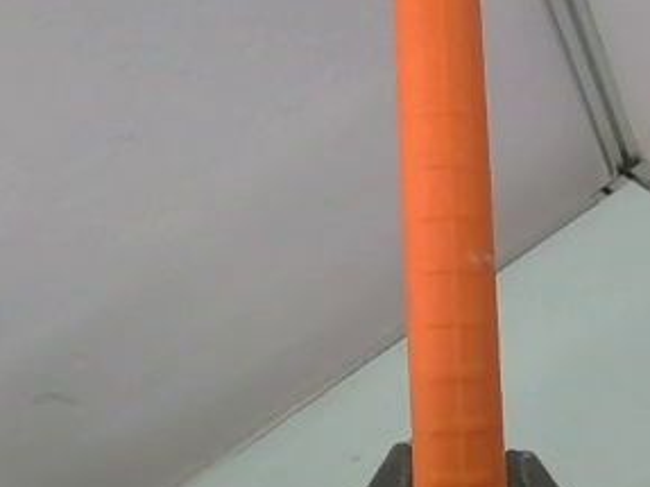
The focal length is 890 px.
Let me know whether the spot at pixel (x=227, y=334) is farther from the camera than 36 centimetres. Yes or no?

yes

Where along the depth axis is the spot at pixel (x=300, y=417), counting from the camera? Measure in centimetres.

about 87.0 centimetres

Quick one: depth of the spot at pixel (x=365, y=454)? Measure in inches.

about 30.9 inches

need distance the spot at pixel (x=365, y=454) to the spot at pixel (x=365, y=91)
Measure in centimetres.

about 32.9 centimetres

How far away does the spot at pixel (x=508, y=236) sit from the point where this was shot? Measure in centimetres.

about 94.5 centimetres

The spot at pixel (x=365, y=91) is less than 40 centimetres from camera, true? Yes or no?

no

